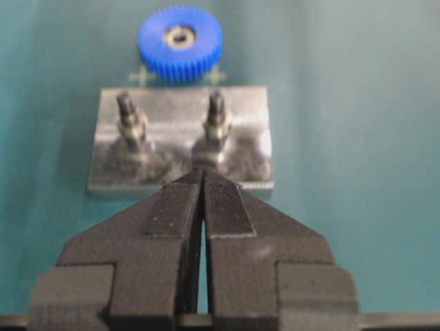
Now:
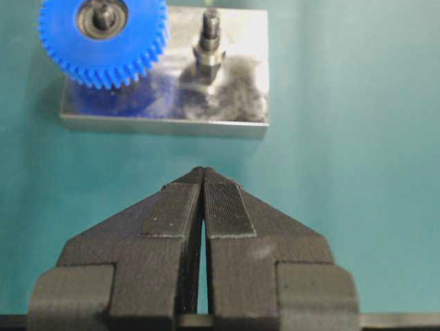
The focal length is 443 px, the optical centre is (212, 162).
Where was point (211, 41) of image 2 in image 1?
[218, 116]
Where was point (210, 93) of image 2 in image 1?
[219, 160]
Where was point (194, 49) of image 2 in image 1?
[203, 124]
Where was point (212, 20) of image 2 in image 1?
[217, 100]
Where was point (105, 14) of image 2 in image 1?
[126, 101]
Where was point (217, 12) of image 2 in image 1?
[221, 94]
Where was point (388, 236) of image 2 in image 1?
[392, 283]
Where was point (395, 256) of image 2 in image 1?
[400, 301]
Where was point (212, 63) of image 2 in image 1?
[219, 134]
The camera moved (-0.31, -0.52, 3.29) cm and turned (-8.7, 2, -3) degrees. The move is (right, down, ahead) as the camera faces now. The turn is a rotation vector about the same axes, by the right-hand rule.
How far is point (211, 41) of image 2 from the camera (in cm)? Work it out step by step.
Same point in image 1: (218, 116)
Lens distortion: small
Corrected for the turn = (218, 116) rotated by (8.7, -2, 3) degrees = (207, 46)
Disparity in y = 46 - 41 = 5 px, too small to triangulate
Depth by eye ≈ 26.4 cm
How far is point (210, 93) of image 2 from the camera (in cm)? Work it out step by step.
Same point in image 1: (219, 160)
Lens distortion: small
Corrected for the turn = (219, 160) rotated by (8.7, -2, 3) degrees = (205, 92)
Disparity in x = 205 - 210 = -5 px, too small to triangulate
Depth by eye ≈ 28.4 cm
